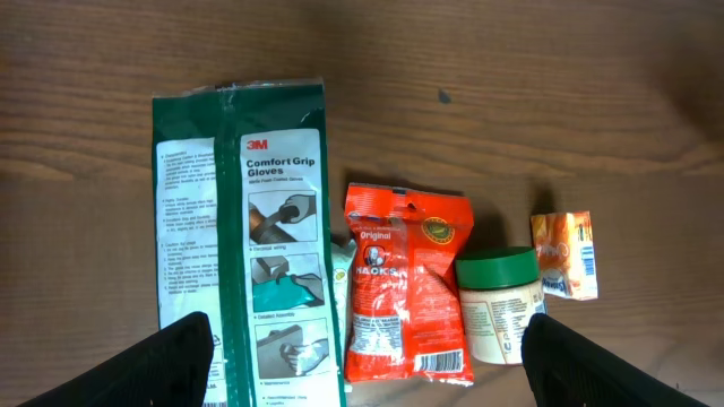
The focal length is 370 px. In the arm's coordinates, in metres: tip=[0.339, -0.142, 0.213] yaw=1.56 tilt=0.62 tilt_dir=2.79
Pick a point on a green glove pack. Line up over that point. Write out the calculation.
Green glove pack: at (240, 135)
Spot straight below the gripper: (306, 279)
Gap right in the image ≈ -0.053 m
Gap up in the image ≈ 0.106 m
Image right, in the arm's axes = (cos(yaw), sin(yaw)) = (cos(1.56), sin(1.56)) = (0.011, 1.000)
Image up, in the arm's axes = (-sin(yaw), cos(yaw)) = (-1.000, 0.011)
Move = gap right × image right + gap up × image up = -0.053 × (0.011, 1.000) + 0.106 × (-1.000, 0.011) = (-0.107, -0.052) m
New position = tip + move = (0.339, -0.142) + (-0.107, -0.052) = (0.232, -0.194) m
Length of the move = √((-0.107)² + (-0.052)²) = 0.119 m
Lined up to begin with (within 0.02 m)? 0.119 ≥ 0.02, so no
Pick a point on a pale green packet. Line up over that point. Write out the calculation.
Pale green packet: at (343, 253)
Spot straight below the gripper: (306, 279)
Gap right in the image ≈ 0.030 m
Gap up in the image ≈ 0.018 m
Image right, in the arm's axes = (cos(yaw), sin(yaw)) = (cos(1.56), sin(1.56)) = (0.011, 1.000)
Image up, in the arm's axes = (-sin(yaw), cos(yaw)) = (-1.000, 0.011)
Move = gap right × image right + gap up × image up = 0.030 × (0.011, 1.000) + 0.018 × (-1.000, 0.011) = (-0.018, 0.030) m
New position = tip + move = (0.339, -0.142) + (-0.018, 0.030) = (0.321, -0.112) m
Length of the move = √((-0.018)² + 0.030²) = 0.035 m
Lined up to begin with (within 0.02 m)? 0.035 ≥ 0.02, so no
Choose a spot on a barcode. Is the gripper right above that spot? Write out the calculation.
Barcode: at (446, 361)
Spot straight below the gripper: (306, 279)
Gap right in the image ≈ 0.116 m
Gap up in the image ≈ -0.068 m
Image right, in the arm's axes = (cos(yaw), sin(yaw)) = (cos(1.56), sin(1.56)) = (0.011, 1.000)
Image up, in the arm's axes = (-sin(yaw), cos(yaw)) = (-1.000, 0.011)
Move = gap right × image right + gap up × image up = 0.116 × (0.011, 1.000) + (-0.068) × (-1.000, 0.011) = (0.069, 0.115) m
New position = tip + move = (0.339, -0.142) + (0.069, 0.115) = (0.408, -0.027) m
Length of the move = √(0.069² + 0.115²) = 0.134 m
Lined up (within 0.02 m)? 0.134 ≥ 0.02, so no
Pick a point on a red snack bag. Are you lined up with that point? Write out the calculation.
Red snack bag: at (411, 225)
Spot straight below the gripper: (306, 279)
Gap right in the image ≈ 0.085 m
Gap up in the image ≈ 0.042 m
Image right, in the arm's axes = (cos(yaw), sin(yaw)) = (cos(1.56), sin(1.56)) = (0.011, 1.000)
Image up, in the arm's axes = (-sin(yaw), cos(yaw)) = (-1.000, 0.011)
Move = gap right × image right + gap up × image up = 0.085 × (0.011, 1.000) + 0.042 × (-1.000, 0.011) = (-0.041, 0.085) m
New position = tip + move = (0.339, -0.142) + (-0.041, 0.085) = (0.298, -0.057) m
Length of the move = √((-0.041)² + 0.085²) = 0.094 m
Lined up (within 0.02 m)? 0.094 ≥ 0.02, so no
